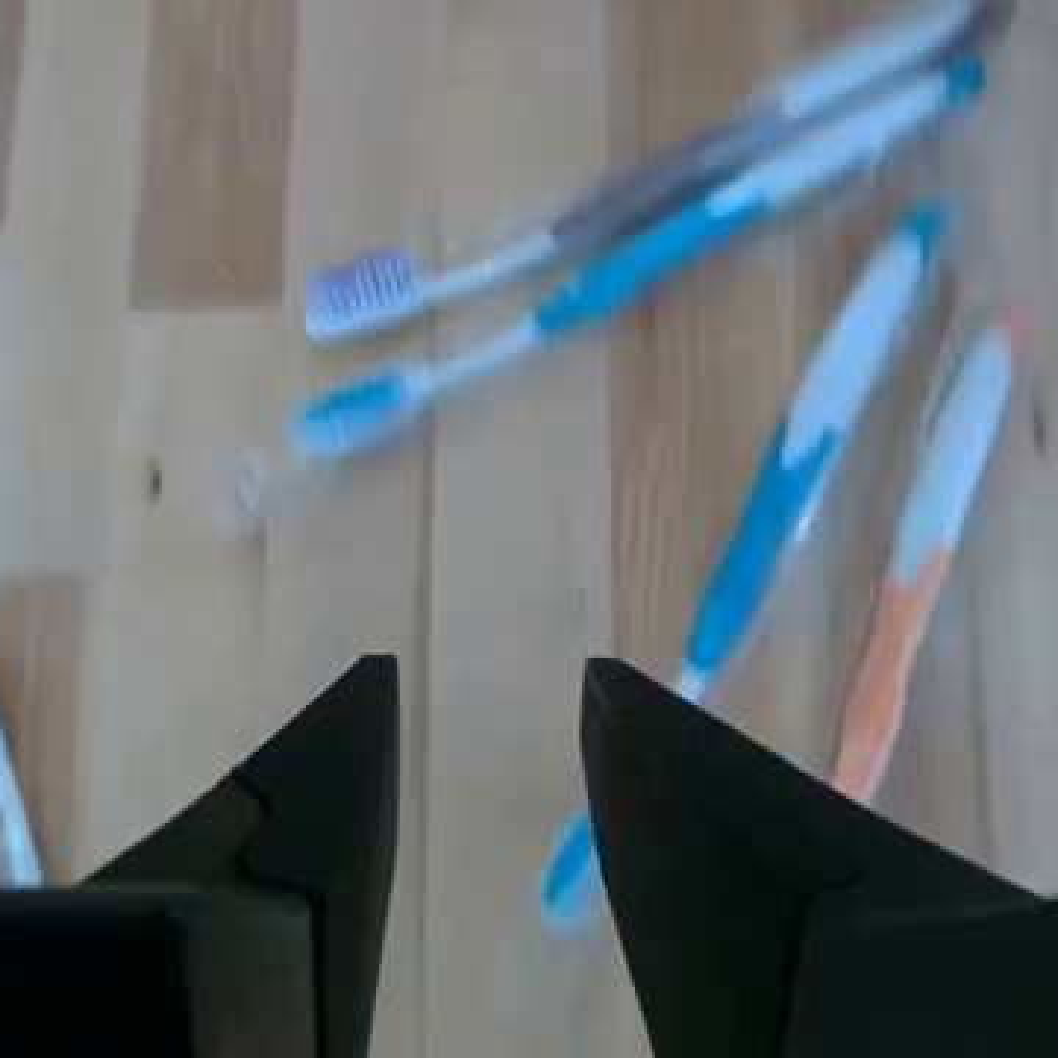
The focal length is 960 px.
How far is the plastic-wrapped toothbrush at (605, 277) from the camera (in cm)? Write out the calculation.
Actual span ≈ 20.8 cm
Edges: (236, 486), (981, 66)
Apparent span = √((981 − 236)² + (486 − 66)²) = 855 px
Distance = focal length × actual span / apparent span = 960 × 20.8 / 855 = 23.4 cm
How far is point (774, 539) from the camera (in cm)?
21.7
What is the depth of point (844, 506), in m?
0.218
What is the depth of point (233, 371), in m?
0.259
